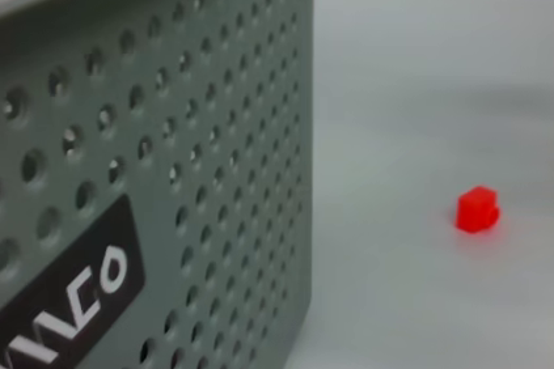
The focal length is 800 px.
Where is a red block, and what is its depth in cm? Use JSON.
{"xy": [480, 212], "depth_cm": 34.9}
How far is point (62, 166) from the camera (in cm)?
12.8
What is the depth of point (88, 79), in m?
0.132
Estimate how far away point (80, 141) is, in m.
0.133
